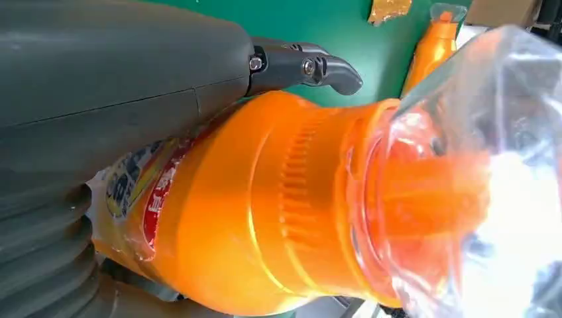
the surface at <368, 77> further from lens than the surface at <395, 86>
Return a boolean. false
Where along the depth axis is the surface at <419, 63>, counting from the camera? Maybe 553 mm.
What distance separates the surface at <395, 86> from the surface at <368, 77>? Approximately 136 mm.
